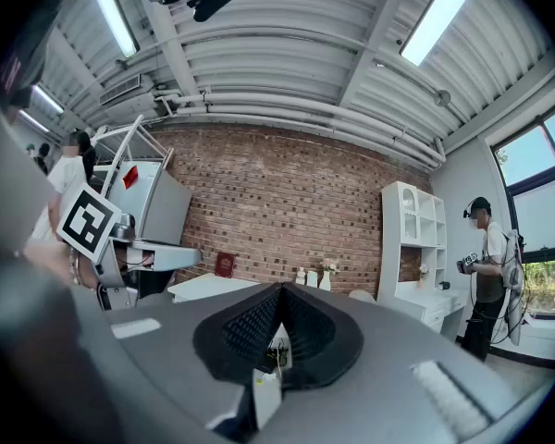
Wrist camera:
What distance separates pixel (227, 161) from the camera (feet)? 4.8 feet or so.
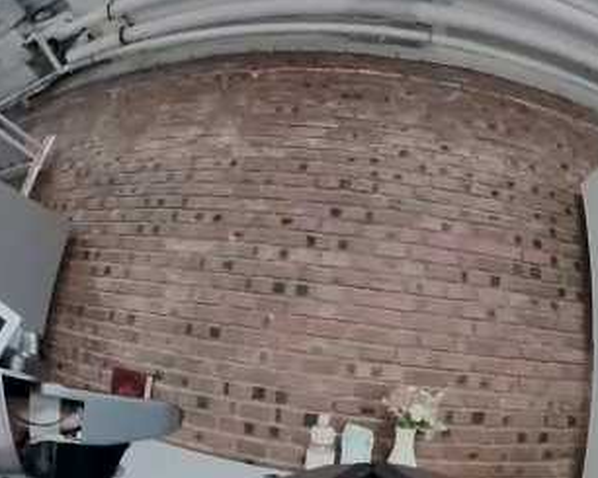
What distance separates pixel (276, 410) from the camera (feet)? 2.7 feet or so.
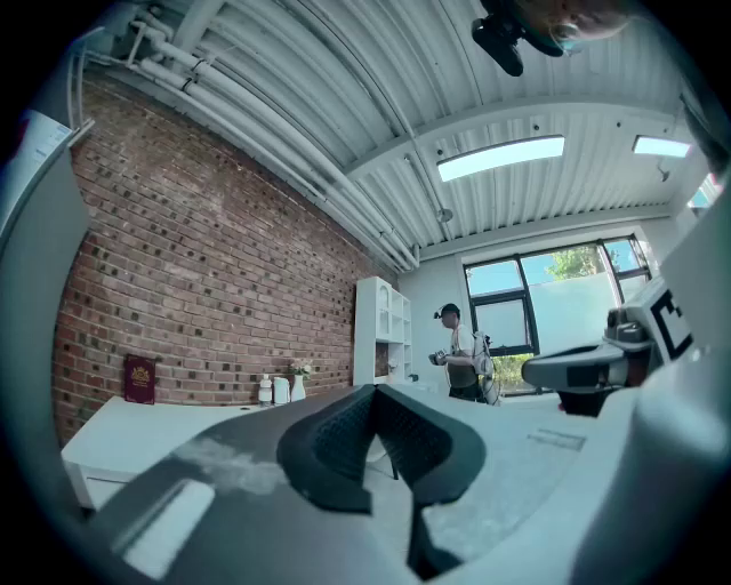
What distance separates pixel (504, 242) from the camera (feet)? 7.2 feet or so.
